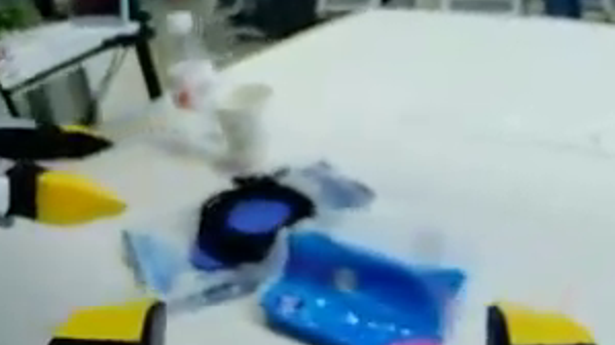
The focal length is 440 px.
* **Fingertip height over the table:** 0.141 m
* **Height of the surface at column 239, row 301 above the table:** 0.000 m
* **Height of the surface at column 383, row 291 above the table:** 0.021 m
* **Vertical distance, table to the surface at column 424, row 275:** 0.034 m
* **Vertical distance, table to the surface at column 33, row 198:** 0.147 m
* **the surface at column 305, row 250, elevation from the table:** 0.043 m
